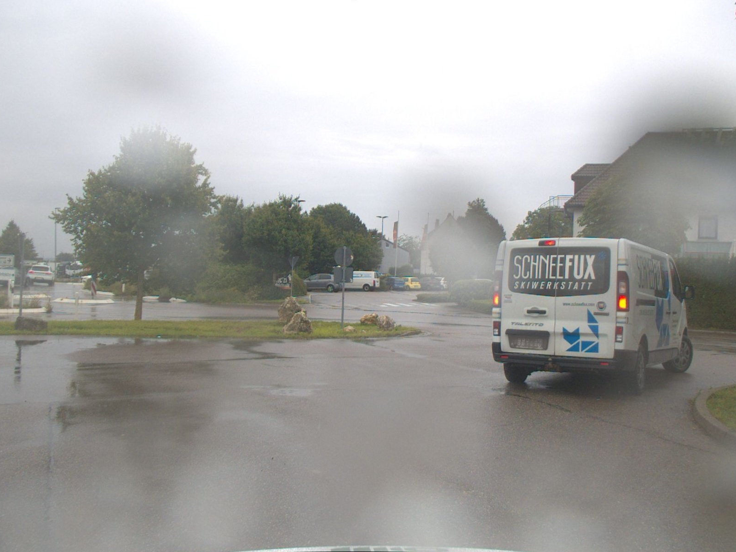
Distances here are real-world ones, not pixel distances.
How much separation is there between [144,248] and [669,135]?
47.0 m

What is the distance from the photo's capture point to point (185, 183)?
20.6 metres

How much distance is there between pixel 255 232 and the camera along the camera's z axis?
4670 centimetres

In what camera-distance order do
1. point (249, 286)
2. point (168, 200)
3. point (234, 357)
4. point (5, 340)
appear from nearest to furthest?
point (234, 357)
point (5, 340)
point (168, 200)
point (249, 286)

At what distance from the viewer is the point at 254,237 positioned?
4629 centimetres

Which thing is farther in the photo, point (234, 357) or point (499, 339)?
point (234, 357)

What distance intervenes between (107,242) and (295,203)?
28717 millimetres

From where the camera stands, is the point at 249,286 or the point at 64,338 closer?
the point at 64,338

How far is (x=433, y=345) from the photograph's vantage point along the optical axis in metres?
17.0

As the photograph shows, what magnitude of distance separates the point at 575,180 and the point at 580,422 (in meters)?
52.6

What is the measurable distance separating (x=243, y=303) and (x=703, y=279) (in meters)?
24.4

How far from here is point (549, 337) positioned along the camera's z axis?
9.66 meters

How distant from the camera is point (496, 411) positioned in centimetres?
848

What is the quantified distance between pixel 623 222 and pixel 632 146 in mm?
22056

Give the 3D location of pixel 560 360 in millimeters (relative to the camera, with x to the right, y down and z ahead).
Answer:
(2441, 1018, 9456)

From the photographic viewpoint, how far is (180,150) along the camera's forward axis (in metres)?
20.9

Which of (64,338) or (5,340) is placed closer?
(5,340)

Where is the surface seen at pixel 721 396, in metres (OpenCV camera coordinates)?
(4.38, 1.43, 9.33)

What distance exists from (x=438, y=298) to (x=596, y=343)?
123 ft

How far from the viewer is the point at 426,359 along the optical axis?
43.9ft

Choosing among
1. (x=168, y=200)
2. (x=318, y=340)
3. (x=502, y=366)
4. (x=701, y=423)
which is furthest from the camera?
(x=168, y=200)

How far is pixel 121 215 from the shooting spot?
67.3 feet

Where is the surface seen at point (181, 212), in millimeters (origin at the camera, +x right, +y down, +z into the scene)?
(-5293, -1714, 20880)
